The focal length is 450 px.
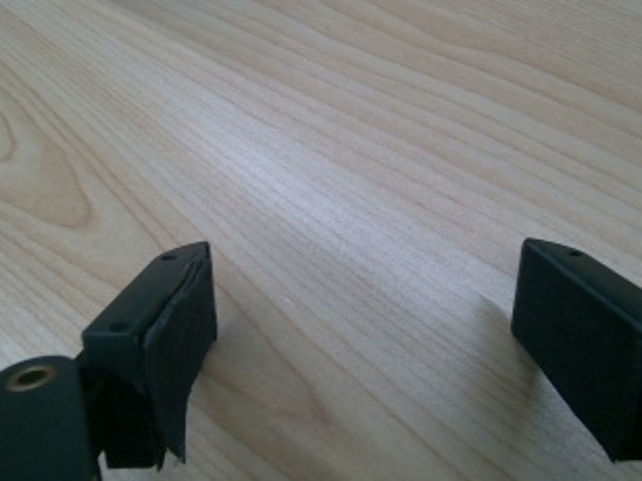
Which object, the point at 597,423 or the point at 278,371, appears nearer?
the point at 597,423

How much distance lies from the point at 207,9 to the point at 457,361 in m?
0.149

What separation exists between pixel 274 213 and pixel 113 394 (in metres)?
0.069

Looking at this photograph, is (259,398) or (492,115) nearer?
(259,398)

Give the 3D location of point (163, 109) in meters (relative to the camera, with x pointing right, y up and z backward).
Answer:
(-0.049, 0.041, -0.141)

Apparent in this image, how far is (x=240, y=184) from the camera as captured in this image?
12.7 cm

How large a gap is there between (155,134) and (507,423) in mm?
121

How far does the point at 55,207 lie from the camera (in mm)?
124

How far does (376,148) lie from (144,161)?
0.067 meters

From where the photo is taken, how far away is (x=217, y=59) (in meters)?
0.152

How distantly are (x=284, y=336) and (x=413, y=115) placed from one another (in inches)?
3.08

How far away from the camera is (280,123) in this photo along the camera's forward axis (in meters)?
0.138

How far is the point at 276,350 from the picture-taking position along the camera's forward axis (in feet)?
0.341

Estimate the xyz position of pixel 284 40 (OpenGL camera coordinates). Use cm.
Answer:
(-1.3, 7.0, -15.7)

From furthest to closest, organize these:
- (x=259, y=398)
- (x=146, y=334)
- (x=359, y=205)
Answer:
(x=359, y=205), (x=259, y=398), (x=146, y=334)

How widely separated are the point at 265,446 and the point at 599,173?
0.115 metres

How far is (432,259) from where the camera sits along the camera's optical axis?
11.4 centimetres

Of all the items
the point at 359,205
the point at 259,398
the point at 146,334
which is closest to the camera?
the point at 146,334

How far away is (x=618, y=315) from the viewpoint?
0.203 ft

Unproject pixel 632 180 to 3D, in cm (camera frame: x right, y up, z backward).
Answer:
(8.8, 1.7, -12.6)

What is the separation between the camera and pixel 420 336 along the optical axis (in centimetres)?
10.5

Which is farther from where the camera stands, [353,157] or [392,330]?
[353,157]

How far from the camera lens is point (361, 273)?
0.113m
